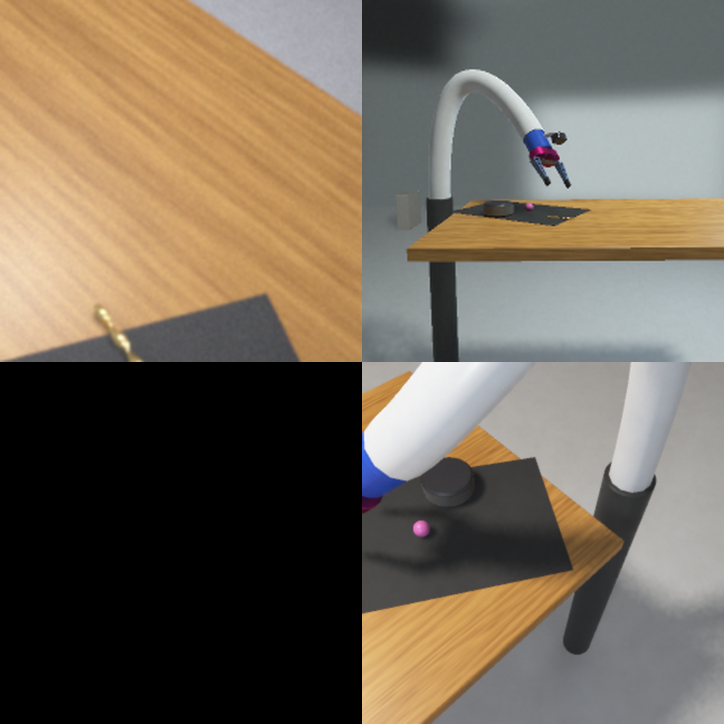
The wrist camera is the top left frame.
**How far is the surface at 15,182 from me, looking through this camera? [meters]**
About 0.239 meters.

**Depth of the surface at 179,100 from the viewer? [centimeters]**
About 31.1 centimeters from the camera.

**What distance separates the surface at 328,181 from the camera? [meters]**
I'd say 0.305 meters.

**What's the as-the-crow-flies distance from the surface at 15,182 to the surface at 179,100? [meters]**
roughly 0.122 meters

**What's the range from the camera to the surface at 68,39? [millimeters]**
The camera is 316 millimeters from the surface at 68,39.

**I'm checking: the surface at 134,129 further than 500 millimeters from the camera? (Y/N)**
N

